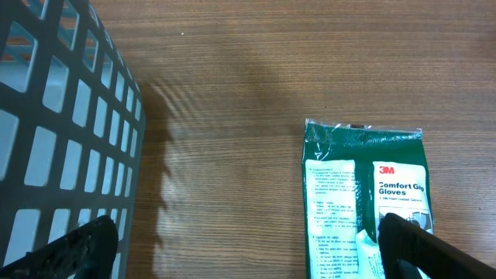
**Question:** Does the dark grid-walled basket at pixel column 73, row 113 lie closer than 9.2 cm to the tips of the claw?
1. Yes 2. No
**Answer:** 2

